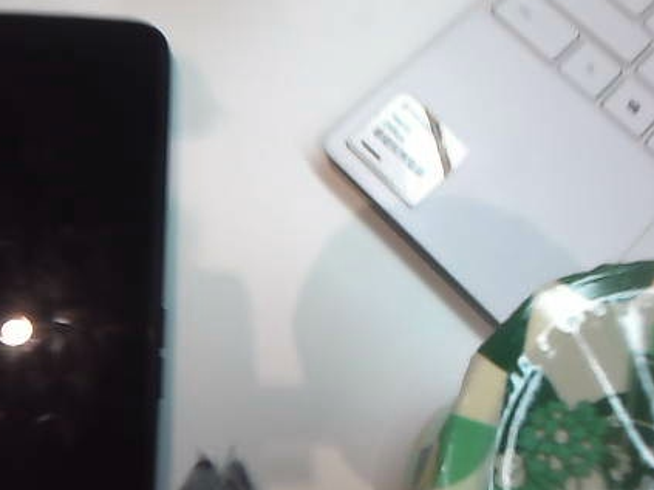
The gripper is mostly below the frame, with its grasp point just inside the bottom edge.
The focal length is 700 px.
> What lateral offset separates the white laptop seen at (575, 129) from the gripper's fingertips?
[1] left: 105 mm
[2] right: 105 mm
[2]
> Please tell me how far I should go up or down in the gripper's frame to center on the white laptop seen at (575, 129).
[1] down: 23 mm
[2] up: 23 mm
[1]
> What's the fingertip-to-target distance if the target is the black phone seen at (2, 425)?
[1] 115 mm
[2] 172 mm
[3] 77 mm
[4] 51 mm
[1]
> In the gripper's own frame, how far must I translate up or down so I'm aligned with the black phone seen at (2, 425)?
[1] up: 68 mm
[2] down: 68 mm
[2]
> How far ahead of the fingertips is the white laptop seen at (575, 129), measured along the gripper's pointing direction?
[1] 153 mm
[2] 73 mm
[1]
